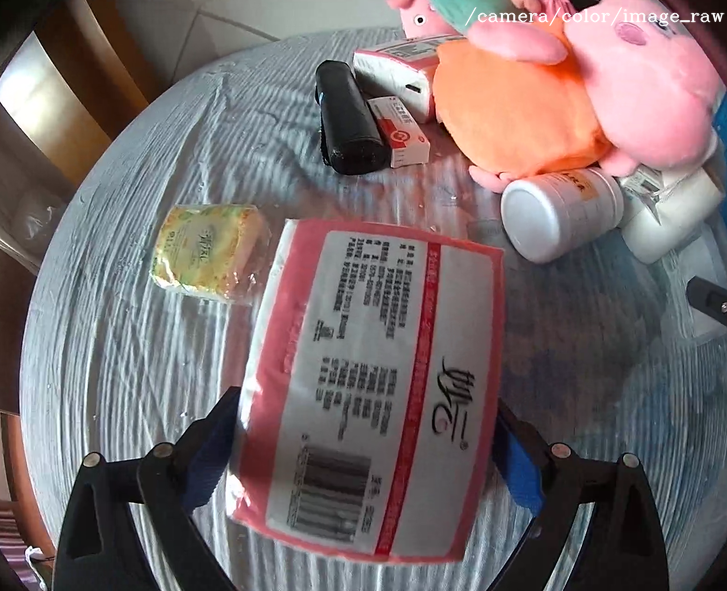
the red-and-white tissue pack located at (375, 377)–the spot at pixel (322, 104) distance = 20.0 centimeters
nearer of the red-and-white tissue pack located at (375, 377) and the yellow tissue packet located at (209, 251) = the red-and-white tissue pack
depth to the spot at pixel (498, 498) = 10.0 centimeters
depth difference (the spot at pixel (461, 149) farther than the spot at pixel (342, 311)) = 7.6 centimeters
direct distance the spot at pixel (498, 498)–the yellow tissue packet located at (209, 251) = 20.1 centimeters
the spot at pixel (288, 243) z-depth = 9.7 centimeters
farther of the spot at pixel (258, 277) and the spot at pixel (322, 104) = the spot at pixel (322, 104)
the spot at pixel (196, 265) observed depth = 14.5 centimeters
